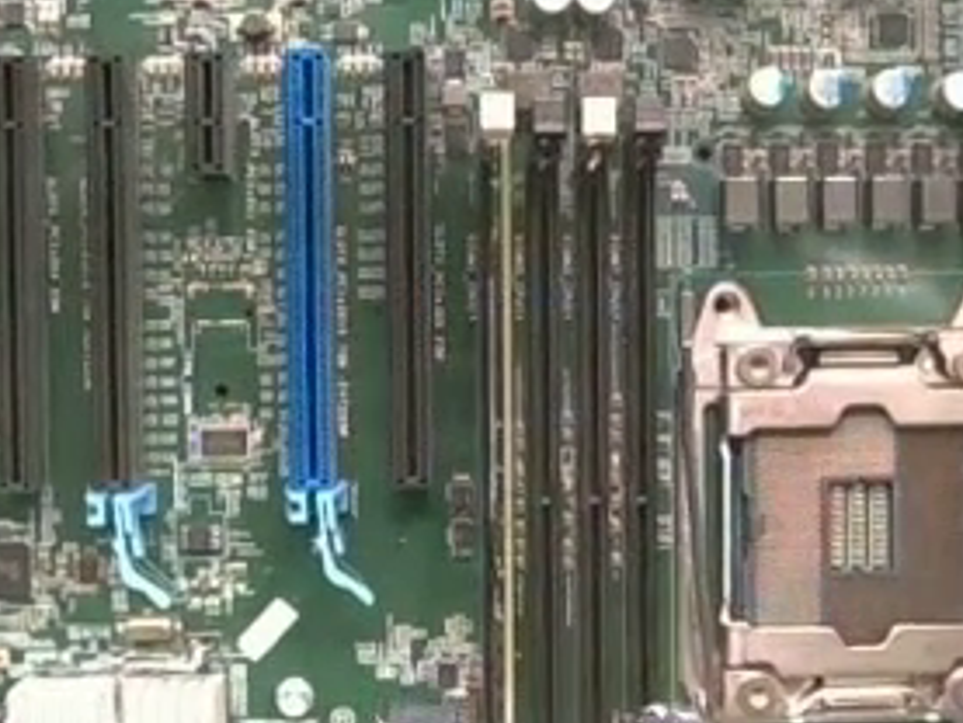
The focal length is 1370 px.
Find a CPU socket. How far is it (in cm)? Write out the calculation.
Location: (853, 460)
Endpoints: (857, 719), (862, 330)
Size in the image = √((862 - 857)² + (719 - 330)²) = 389 px
Real size ≈ 8.3 cm
Depth = focal length × real size / size in the image = 1370 × 8.3 / 389 = 29.2 cm
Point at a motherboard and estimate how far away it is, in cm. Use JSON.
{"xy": [512, 258], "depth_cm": 28.9}
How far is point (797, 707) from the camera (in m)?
0.292
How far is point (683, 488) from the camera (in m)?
0.295
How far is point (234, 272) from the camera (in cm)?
29.2
